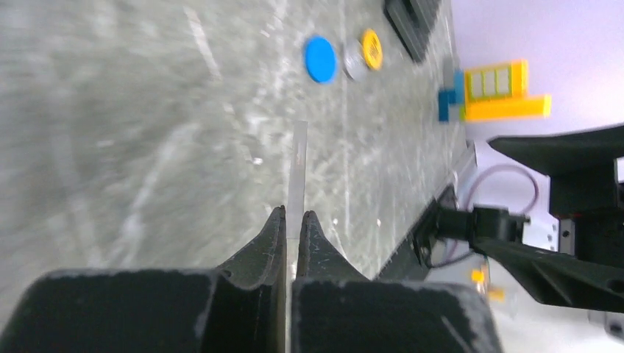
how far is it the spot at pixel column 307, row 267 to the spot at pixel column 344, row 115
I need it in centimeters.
~34 cm
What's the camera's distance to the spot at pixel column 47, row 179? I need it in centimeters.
~19 cm
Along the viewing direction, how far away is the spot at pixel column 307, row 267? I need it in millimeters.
~81 mm
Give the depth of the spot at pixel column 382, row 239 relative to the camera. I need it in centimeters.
~49 cm
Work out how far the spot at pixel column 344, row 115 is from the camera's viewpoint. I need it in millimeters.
~401 mm
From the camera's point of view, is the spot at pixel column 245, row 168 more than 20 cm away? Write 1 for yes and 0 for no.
1
